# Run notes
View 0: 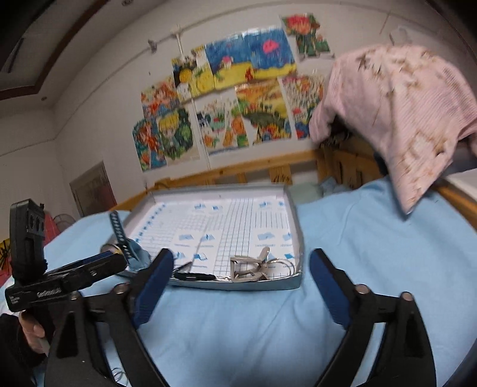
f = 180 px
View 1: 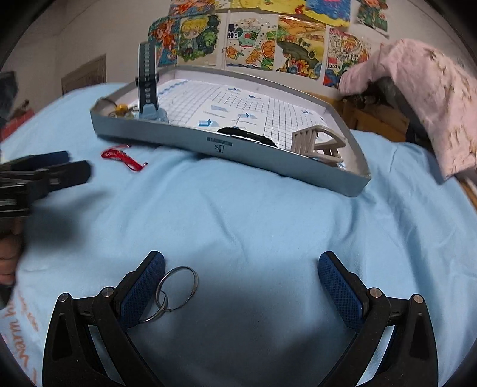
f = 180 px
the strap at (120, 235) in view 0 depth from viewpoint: 22.8 cm.
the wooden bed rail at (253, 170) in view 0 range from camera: 102.0 cm.
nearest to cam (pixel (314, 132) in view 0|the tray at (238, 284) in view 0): The tray at (238, 284) in view 0.
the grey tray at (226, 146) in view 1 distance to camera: 16.7 cm.
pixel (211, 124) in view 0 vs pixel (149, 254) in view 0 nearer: Pixel (149, 254) in view 0.
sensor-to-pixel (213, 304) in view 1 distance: 8.9 cm.
